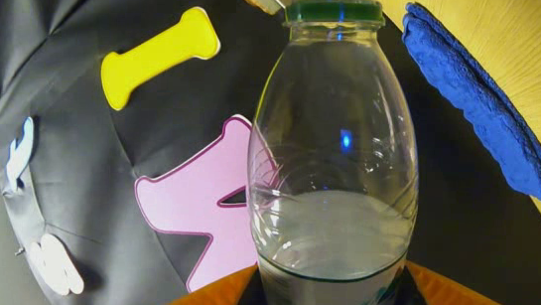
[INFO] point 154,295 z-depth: 59 centimeters.
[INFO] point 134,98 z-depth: 64 centimeters.
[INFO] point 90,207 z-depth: 67 centimeters.
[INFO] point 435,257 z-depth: 42 centimeters.
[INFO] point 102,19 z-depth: 71 centimeters.
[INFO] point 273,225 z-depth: 10 centimeters.
